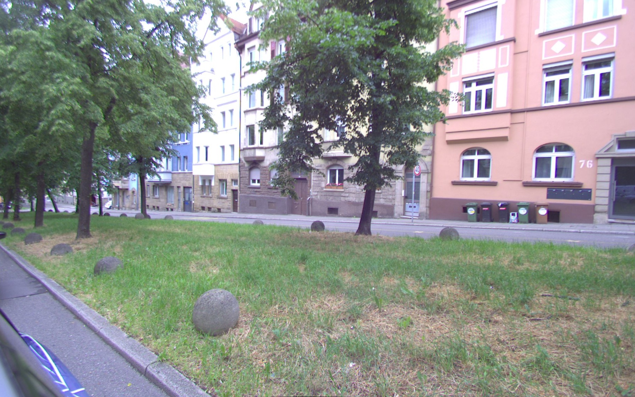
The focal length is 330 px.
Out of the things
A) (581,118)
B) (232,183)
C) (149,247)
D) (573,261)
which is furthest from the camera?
(232,183)

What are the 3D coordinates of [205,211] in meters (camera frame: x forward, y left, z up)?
(34.20, 11.11, -1.43)

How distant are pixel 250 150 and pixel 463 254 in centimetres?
2392

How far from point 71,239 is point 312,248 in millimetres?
9381

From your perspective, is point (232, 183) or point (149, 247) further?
point (232, 183)

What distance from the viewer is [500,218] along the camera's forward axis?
50.9ft

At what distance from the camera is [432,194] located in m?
18.0

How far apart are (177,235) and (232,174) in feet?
69.5

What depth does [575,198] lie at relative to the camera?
1391cm

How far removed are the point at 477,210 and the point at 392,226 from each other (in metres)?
4.18

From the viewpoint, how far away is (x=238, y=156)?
30.1 m

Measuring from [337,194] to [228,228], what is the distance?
1183cm

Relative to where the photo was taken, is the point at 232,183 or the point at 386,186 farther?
the point at 232,183

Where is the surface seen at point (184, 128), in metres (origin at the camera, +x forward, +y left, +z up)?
(12.30, 4.78, 2.49)

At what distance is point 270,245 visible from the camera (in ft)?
25.1

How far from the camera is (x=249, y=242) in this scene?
25.5 feet

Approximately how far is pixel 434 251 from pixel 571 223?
10.8 m

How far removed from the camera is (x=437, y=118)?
7419mm

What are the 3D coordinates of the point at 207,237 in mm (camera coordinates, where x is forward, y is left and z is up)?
(10239, 3262, -1206)

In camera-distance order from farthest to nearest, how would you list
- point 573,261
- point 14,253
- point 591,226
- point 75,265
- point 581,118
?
point 581,118, point 591,226, point 14,253, point 75,265, point 573,261

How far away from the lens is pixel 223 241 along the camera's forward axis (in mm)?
8419

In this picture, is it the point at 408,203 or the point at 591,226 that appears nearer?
the point at 591,226

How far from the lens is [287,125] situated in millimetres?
8814
